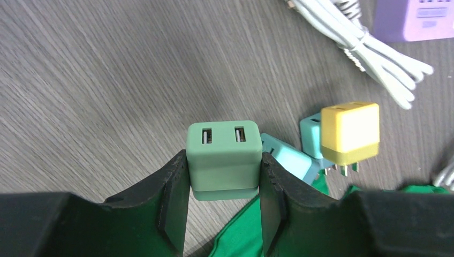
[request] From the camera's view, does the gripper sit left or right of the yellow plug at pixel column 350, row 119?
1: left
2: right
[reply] 1
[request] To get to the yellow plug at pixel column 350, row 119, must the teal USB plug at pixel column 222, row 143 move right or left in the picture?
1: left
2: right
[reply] 2
